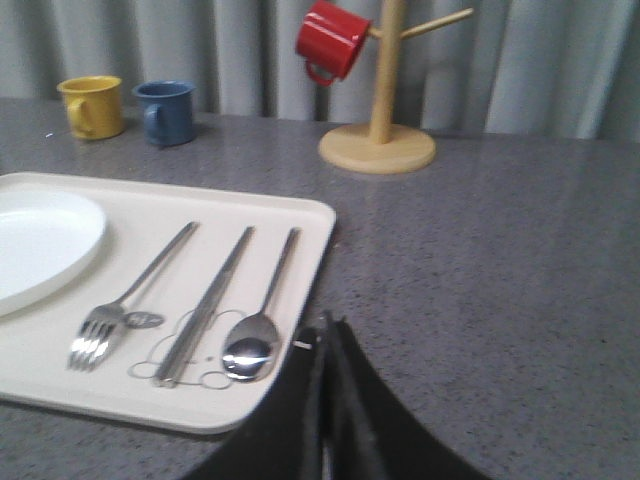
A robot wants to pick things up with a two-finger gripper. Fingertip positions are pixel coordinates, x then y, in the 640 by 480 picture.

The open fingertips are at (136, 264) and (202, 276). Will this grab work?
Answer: No

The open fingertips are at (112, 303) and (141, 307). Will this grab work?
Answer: Yes

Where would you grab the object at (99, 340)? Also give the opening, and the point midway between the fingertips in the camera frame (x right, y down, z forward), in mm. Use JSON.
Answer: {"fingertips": [[113, 294], [148, 300]], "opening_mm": 29, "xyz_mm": [-139, 52, 371]}

